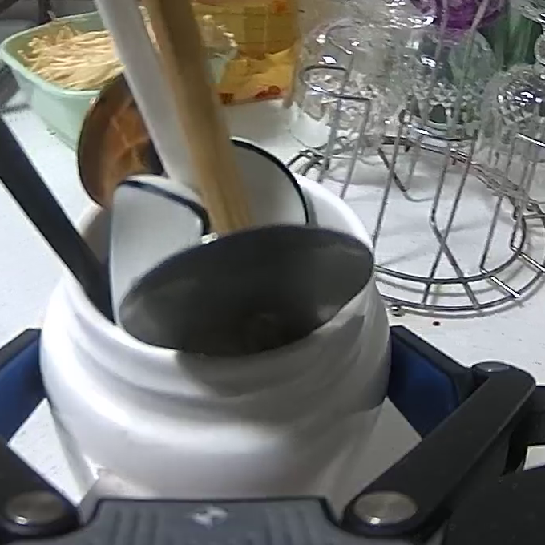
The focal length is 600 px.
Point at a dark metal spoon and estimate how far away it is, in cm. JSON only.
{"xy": [253, 290], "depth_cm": 8.4}
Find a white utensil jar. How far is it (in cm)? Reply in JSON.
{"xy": [147, 420], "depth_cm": 9.2}
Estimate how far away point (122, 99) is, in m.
0.109
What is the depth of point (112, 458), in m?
0.095
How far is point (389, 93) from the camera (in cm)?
31.9
